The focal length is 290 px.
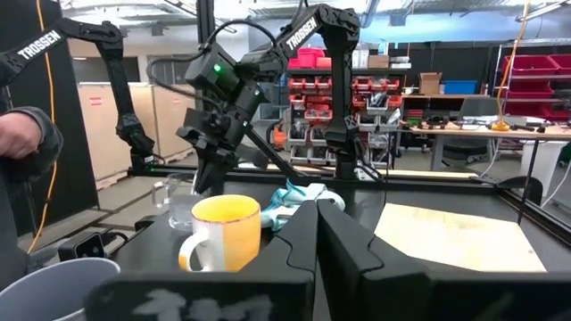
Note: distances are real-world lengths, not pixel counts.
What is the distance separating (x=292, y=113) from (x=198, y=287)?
93.02 inches

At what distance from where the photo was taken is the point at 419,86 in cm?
362.3

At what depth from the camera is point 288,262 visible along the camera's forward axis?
0.199 ft

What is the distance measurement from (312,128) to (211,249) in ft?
6.55

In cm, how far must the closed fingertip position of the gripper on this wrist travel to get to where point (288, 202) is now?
45.0

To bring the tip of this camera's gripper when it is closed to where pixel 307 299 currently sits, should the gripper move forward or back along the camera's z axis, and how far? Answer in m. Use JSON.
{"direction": "back", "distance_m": 0.073}

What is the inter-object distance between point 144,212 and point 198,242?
2.36m

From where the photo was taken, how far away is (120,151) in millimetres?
3076

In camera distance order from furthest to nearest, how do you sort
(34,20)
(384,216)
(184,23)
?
(184,23) > (34,20) > (384,216)

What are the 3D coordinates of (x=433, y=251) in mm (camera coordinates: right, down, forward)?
(217, 133, 425)

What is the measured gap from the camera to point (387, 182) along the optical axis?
71.4cm

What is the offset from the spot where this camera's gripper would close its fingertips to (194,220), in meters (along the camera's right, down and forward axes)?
(-0.118, 0.050, 0.229)

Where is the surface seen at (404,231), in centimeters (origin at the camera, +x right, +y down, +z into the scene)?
(20.0, 11.8, 48.9)

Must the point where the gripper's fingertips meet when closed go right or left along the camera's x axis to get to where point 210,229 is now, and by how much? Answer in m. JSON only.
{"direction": "left", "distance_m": 0.097}

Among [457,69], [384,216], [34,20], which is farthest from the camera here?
[457,69]

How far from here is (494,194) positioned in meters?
0.67

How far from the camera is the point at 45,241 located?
197.3cm

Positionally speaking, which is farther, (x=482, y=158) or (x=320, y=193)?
(x=482, y=158)

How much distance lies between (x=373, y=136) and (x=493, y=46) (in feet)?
8.39

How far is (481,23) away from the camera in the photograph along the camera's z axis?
13.505 feet

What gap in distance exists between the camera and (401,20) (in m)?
4.43

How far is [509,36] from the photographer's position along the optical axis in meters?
4.05

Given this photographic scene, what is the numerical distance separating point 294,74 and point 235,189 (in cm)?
178.0

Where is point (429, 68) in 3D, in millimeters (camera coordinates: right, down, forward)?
(1833, -1206, 3689)

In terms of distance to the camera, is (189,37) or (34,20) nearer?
(34,20)

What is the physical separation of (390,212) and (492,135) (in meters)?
1.91

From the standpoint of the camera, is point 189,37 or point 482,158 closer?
point 482,158
